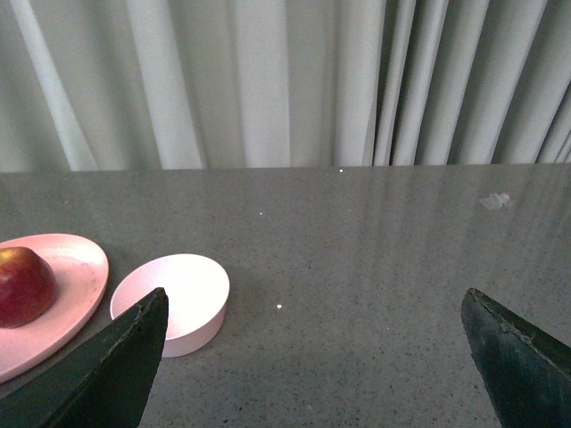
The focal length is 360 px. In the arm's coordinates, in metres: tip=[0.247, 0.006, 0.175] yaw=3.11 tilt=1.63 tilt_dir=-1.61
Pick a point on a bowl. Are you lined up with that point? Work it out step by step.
Bowl: at (194, 283)
Going straight down, the gripper lands: below the image
Error right in the image ≈ -0.122 m
Error up in the image ≈ 0.265 m
Image right, in the arm's axes = (cos(yaw), sin(yaw)) = (cos(3.11), sin(3.11)) = (-1.000, 0.032)
Image up, in the arm's axes = (-sin(yaw), cos(yaw)) = (-0.032, -1.000)
Move = error right × image right + error up × image up = -0.122 × (-1.000, 0.032) + 0.265 × (-0.032, -1.000) = (0.114, -0.269) m
Target = tip + move = (0.247, 0.006) + (0.114, -0.269) = (0.361, -0.263) m
Length of the move = √(0.114² + (-0.269)²) = 0.292 m
Lined up (within 0.02 m)? 0.292 ≥ 0.02, so no
